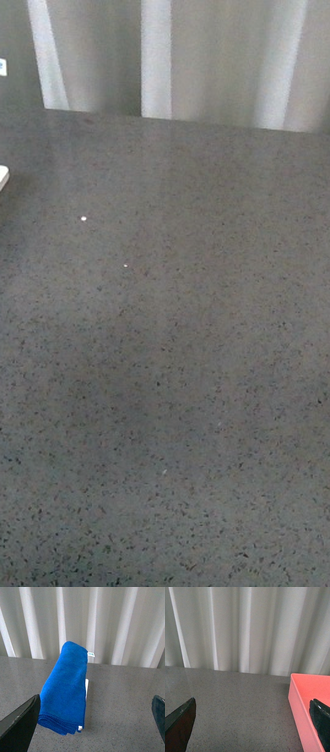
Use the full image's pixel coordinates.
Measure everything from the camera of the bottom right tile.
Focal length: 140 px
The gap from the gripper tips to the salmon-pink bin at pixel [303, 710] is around 32.1 cm.
